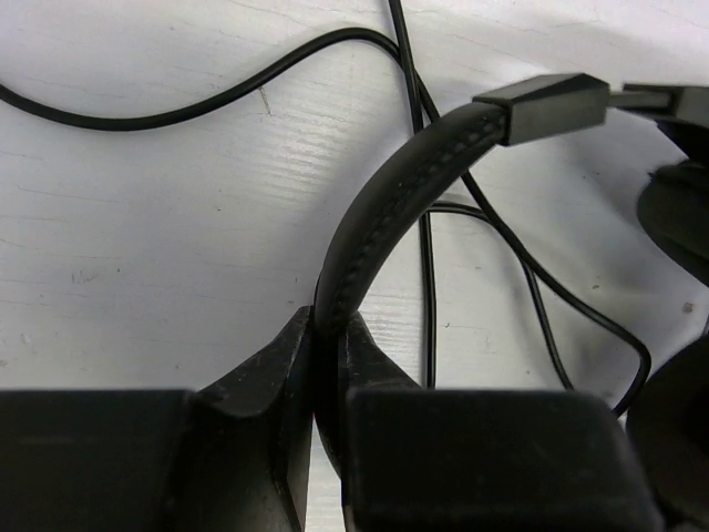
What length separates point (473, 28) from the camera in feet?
0.451

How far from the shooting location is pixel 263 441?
6.6 centimetres

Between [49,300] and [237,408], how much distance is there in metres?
0.097

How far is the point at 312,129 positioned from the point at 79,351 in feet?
0.332

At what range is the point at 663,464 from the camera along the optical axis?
157 mm

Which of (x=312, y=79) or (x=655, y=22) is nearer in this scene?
(x=312, y=79)

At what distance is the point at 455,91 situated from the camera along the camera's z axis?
0.142m

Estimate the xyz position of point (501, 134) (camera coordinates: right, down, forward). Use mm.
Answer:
(38, -33, 106)

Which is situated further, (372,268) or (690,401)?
(690,401)

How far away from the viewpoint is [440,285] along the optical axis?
16.0 cm

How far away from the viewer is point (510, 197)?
15.7cm

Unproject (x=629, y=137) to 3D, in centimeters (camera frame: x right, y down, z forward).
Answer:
(10.7, -5.0, 16.2)

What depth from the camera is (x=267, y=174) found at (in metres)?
0.135

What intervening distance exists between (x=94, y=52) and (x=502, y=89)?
108 millimetres

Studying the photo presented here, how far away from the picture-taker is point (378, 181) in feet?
0.364

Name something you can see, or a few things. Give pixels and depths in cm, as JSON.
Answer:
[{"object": "earcup", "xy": [681, 211], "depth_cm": 12.5}]

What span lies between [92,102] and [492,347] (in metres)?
0.159

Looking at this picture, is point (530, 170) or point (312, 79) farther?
point (530, 170)
